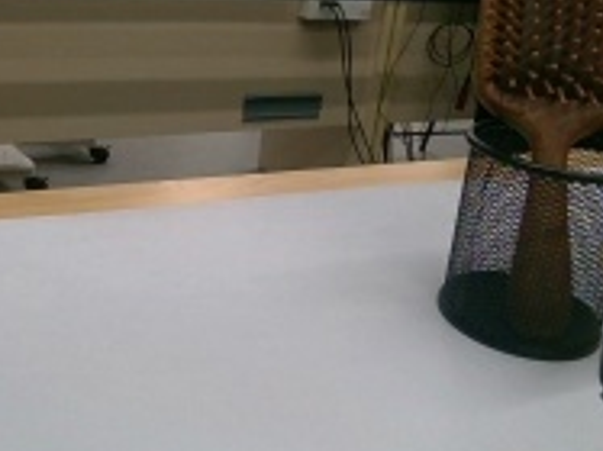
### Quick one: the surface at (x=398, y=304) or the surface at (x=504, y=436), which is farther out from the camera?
the surface at (x=398, y=304)

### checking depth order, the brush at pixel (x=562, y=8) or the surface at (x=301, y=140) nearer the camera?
the brush at pixel (x=562, y=8)

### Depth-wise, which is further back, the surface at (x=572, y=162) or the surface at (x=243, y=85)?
the surface at (x=243, y=85)

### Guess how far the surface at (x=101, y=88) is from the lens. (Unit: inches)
57.8 inches

